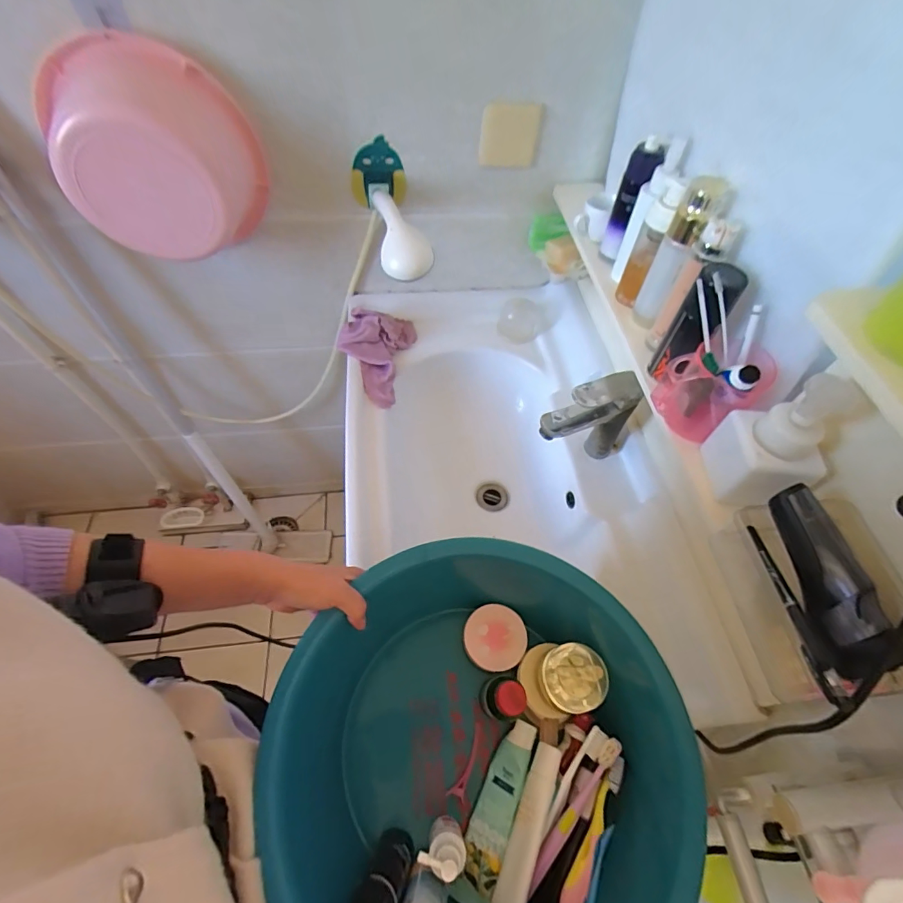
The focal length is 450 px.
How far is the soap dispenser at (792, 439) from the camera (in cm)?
39.2
